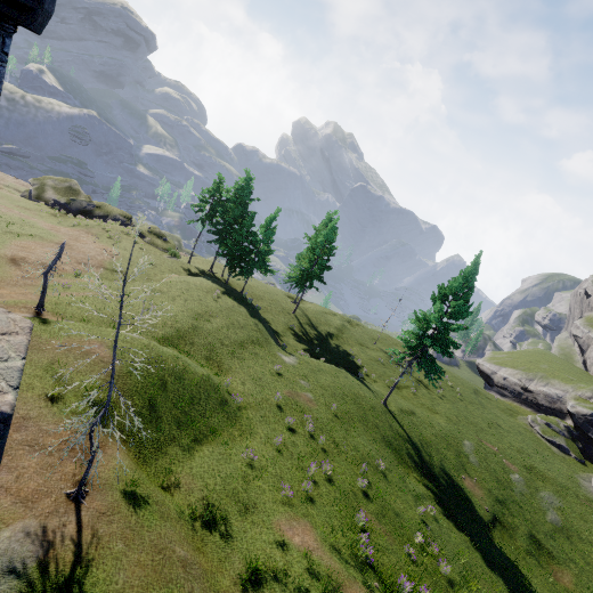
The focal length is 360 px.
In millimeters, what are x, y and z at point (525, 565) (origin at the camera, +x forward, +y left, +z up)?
(26897, -15970, -18638)

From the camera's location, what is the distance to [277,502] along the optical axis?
17.1 m

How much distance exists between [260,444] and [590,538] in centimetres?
3054

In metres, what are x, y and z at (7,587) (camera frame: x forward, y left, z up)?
(9.36, 7.03, -7.04)

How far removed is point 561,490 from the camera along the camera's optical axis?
116ft

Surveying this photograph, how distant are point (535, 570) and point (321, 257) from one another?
33.2m

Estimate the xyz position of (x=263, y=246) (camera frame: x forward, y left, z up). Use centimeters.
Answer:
(4147, 373, 580)

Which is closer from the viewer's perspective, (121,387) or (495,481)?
(121,387)

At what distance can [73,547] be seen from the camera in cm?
1080

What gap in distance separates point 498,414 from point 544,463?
293 inches

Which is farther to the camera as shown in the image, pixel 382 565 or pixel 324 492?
pixel 324 492

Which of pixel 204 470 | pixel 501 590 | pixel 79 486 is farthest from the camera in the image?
pixel 501 590

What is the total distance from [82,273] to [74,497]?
24.6 metres

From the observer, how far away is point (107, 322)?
79.0 ft

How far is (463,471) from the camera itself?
104 feet

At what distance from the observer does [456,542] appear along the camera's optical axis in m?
23.5

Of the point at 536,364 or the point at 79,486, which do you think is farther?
the point at 536,364

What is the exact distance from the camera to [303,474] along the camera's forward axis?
19.7 m

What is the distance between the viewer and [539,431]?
4444 centimetres

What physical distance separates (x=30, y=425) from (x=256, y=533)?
9.42 m

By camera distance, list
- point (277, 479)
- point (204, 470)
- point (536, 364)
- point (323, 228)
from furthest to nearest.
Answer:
point (536, 364)
point (323, 228)
point (277, 479)
point (204, 470)

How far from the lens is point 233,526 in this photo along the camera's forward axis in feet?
49.7

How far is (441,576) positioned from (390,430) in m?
11.3
